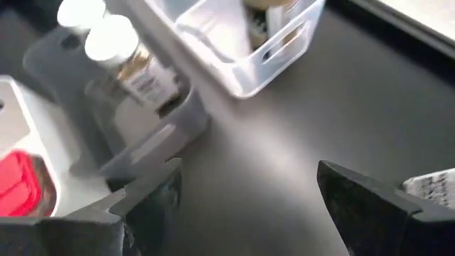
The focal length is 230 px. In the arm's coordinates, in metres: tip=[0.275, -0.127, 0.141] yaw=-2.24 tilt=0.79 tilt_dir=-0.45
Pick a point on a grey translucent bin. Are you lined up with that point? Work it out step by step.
Grey translucent bin: pixel (57, 63)
Going straight down, the gripper lands at: (271, 203)
Gap right in the picture ≈ -0.257 m
Gap up in the picture ≈ 0.170 m
Picture right, in the arm's axes = (cos(yaw), sin(yaw)) = (cos(-2.24), sin(-2.24)) = (-0.620, -0.784)
Picture up, in the arm's axes = (-sin(yaw), cos(yaw)) = (0.784, -0.620)
Move = gap right · picture right + gap up · picture up = -0.257 · (-0.620, -0.784) + 0.170 · (0.784, -0.620) = (0.293, 0.096) m
New position = tip + move = (0.275, -0.127) + (0.293, 0.096) = (0.568, -0.031) m
Distance to move = √(0.293² + 0.096²) = 0.308 m
Lined up (within 0.02 m)? 0.308 ≥ 0.02, so no
